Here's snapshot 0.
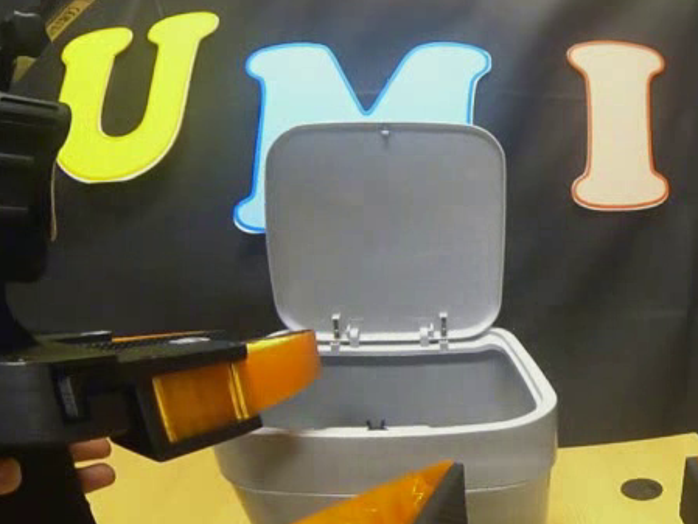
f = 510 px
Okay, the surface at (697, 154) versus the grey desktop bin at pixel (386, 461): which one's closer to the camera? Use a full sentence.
Between the grey desktop bin at pixel (386, 461) and the surface at (697, 154), the nearer to the camera turns out to be the grey desktop bin at pixel (386, 461).
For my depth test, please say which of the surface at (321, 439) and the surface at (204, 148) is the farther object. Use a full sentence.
Comparing how far the surface at (321, 439) and the surface at (204, 148) are from the camera, the farther is the surface at (204, 148).
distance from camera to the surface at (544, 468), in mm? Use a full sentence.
Along the camera's viewing axis, the surface at (544, 468) is 258 mm out.
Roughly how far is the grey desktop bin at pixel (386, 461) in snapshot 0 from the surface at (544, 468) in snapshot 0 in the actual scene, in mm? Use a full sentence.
The grey desktop bin at pixel (386, 461) in snapshot 0 and the surface at (544, 468) in snapshot 0 sit about 98 mm from each other.
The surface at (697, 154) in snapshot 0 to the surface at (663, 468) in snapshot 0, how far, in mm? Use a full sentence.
The vector from the surface at (697, 154) in snapshot 0 to the surface at (663, 468) in snapshot 0 has a length of 554 mm.
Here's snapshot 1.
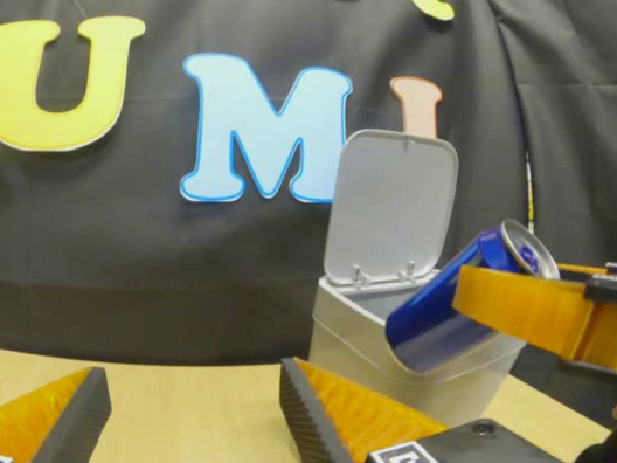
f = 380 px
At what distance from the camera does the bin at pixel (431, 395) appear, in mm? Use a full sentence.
The range from the camera to the bin at pixel (431, 395) is 323 mm.
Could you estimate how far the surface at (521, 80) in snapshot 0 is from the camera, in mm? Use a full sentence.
From the lens, the surface at (521, 80) in snapshot 0 is about 644 mm away.
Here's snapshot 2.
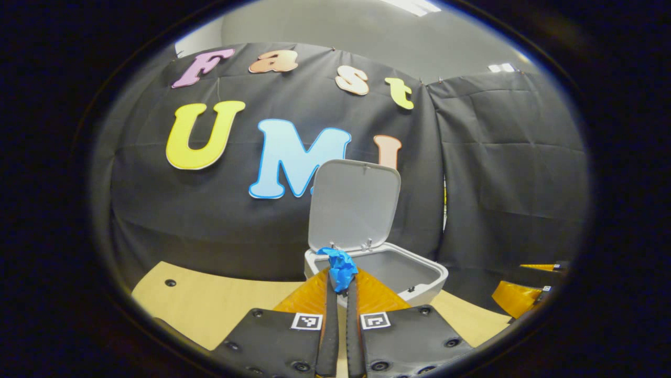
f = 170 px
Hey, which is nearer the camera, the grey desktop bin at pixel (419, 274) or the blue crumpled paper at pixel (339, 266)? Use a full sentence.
For the grey desktop bin at pixel (419, 274) versus the blue crumpled paper at pixel (339, 266), closer to the camera is the blue crumpled paper.
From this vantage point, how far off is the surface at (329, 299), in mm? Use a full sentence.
From where the picture was taken, the surface at (329, 299) is about 84 mm away.
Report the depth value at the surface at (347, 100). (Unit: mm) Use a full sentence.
From where the picture was taken, the surface at (347, 100) is about 758 mm away.
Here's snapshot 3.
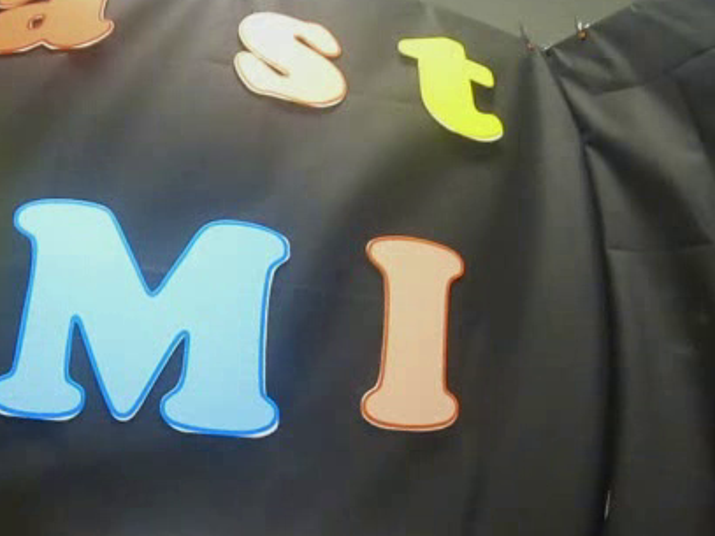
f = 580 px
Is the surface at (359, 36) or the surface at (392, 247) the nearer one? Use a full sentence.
Of the surface at (359, 36) and the surface at (392, 247), the one in front from the camera's view is the surface at (392, 247).
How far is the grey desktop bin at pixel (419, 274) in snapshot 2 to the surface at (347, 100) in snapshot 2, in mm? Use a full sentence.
A string stretched from the grey desktop bin at pixel (419, 274) in snapshot 2 to the surface at (347, 100) in snapshot 2 would measure 889 mm.
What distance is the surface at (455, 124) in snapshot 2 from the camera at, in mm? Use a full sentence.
From the lens, the surface at (455, 124) in snapshot 2 is about 865 mm away.
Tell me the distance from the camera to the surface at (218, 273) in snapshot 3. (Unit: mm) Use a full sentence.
In camera coordinates, the surface at (218, 273) in snapshot 3 has a depth of 676 mm.
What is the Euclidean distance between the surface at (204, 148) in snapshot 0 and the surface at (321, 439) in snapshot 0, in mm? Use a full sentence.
The distance from the surface at (204, 148) in snapshot 0 to the surface at (321, 439) in snapshot 0 is 577 mm.
